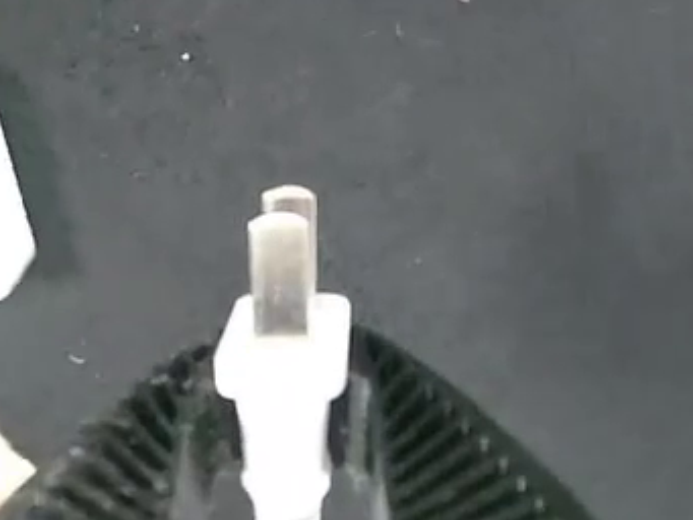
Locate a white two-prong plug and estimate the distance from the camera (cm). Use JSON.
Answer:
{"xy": [281, 340], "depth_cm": 11.5}

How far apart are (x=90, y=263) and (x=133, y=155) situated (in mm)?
28

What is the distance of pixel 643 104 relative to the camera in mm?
182

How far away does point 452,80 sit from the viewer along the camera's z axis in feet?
0.590

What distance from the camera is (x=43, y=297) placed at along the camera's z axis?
206mm

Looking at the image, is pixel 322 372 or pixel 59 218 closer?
pixel 322 372

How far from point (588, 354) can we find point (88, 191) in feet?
0.382

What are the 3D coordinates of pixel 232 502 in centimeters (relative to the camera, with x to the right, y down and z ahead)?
(-2.9, 6.1, 23.5)

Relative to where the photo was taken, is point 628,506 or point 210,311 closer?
point 210,311

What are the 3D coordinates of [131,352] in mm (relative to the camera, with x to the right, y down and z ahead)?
(-50, 21, 213)

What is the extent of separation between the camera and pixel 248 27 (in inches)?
6.90

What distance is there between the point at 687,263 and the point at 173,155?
0.366ft

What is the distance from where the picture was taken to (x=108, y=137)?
18.6 cm

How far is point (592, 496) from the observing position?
232 mm

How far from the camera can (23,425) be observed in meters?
0.223

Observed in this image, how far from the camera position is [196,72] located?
0.179 metres

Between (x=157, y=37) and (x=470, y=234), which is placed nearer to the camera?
(x=157, y=37)

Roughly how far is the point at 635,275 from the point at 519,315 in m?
0.026
